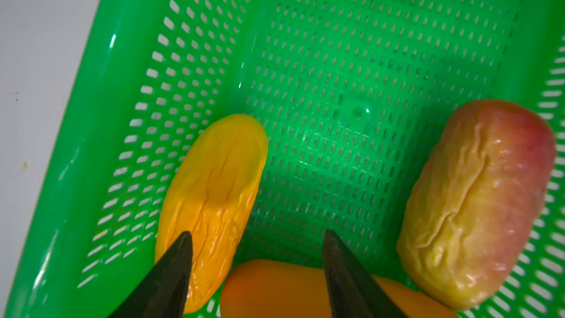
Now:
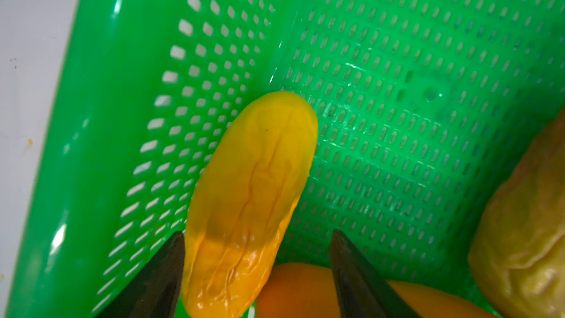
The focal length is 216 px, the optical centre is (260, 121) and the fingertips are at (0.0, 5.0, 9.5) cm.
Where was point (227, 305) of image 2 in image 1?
[190, 290]
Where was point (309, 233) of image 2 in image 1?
[269, 233]
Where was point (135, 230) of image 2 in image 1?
[114, 224]
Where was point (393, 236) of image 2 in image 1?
[340, 233]
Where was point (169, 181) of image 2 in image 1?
[143, 185]
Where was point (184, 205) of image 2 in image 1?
[157, 209]
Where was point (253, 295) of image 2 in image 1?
[215, 283]
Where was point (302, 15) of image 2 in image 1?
[256, 54]
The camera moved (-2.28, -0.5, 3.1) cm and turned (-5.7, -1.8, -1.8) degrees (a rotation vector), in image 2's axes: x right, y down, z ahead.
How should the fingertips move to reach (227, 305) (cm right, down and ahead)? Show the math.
Match in image 1: (190, 290)
Lens distortion: small
Corrected for the turn = (190, 290) rotated by (5.7, 1.8, 1.8) degrees = (197, 254)
Disparity in y = 254 - 305 = -51 px
Pixels from centre = 254 - 121 = 133 px
Depth = (focal length × move down - pixels from centre × move ahead) / disparity = (216 × (-0.5) - 133 × 3.1) / (-51) = (-108 - 412.3) / (-51) = -520.3 / (-51) = 10.2 cm
Right of the camera ≈ -1.5 cm
Down from the camera ≈ 8.1 cm
Offset = (right, down, depth) - fingertips = (-1.5, 8.1, 10.2) - (0.0, 5.0, 9.5) = (-1.5, 3.1, 0.7) cm
Is that point where the fingertips would close? no
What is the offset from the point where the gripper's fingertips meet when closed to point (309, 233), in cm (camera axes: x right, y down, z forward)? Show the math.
Match in image 1: (269, 233)
Lens distortion: small
Corrected for the turn = (269, 233) rotated by (5.7, 1.8, 1.8) degrees = (272, 207)
Disparity in x = 272 - 309 = -37 px
Pixels from centre = 272 - 260 = 12 px
Depth = (focal length × move right - pixels from centre × move ahead) / disparity = (216 × (-2.28) - 12 × 3.1) / (-37) = (-492.48 - 37.2) / (-37) = -529.68 / (-37) = 14.3 cm
Right of the camera ≈ 3.3 cm
Down from the camera ≈ 6.9 cm
Offset = (right, down, depth) - fingertips = (3.3, 6.9, 14.3) - (0.0, 5.0, 9.5) = (3.3, 1.9, 4.8) cm
Is that point where the fingertips would close? no
